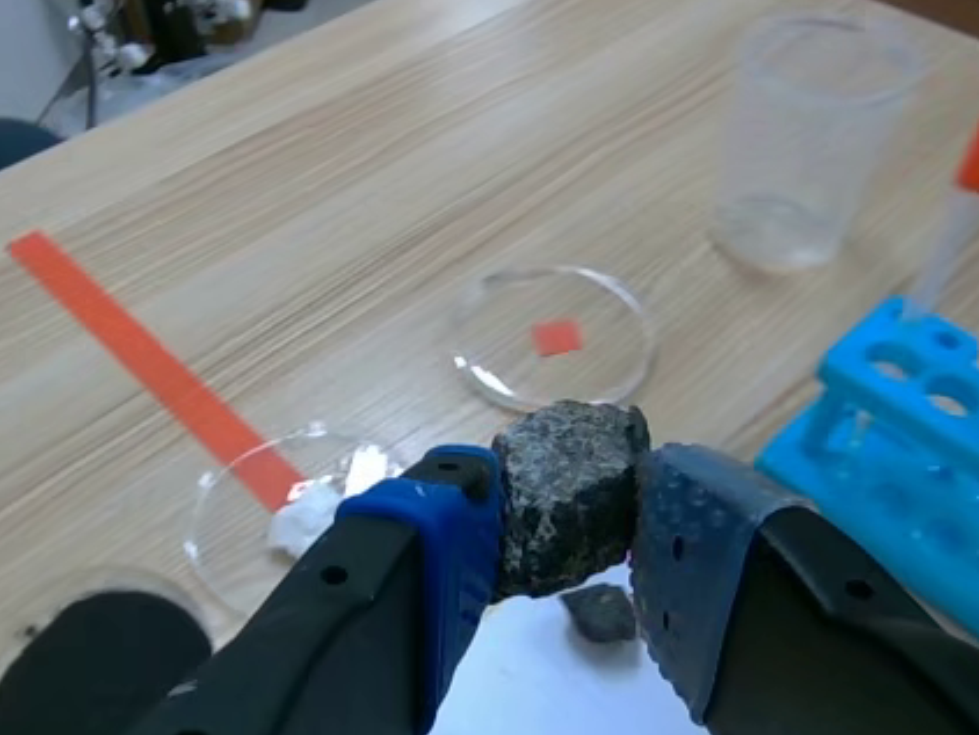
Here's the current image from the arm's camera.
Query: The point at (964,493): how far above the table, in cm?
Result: Approximately 1.7 cm
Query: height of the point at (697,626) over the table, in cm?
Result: Approximately 18.4 cm
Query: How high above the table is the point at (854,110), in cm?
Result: Approximately 8.9 cm
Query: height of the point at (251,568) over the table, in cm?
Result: Approximately 0.0 cm
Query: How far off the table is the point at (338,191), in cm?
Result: Approximately 0.0 cm
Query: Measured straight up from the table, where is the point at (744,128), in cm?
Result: Approximately 6.6 cm
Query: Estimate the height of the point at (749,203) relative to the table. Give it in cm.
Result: Approximately 3.2 cm
